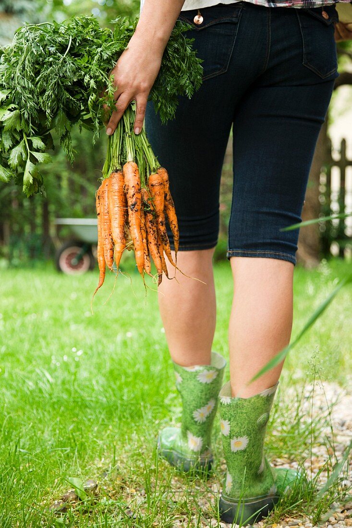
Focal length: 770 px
width of the bunch of carrots? Reply in plain English.
Somewhere near 0.4 feet.
width of the green wellington boot at column 248, row 459? Reply in plain English.
Somewhere near 0.4 feet.
The carrot at column 99, row 244 — how long is it? Reply in plain English.
About 0.6 feet.
What's the spatial distance between the rubber boot at column 194, row 416 and the carrot at column 99, row 244? Reply in plain English.
The distance is about 1.2 feet.
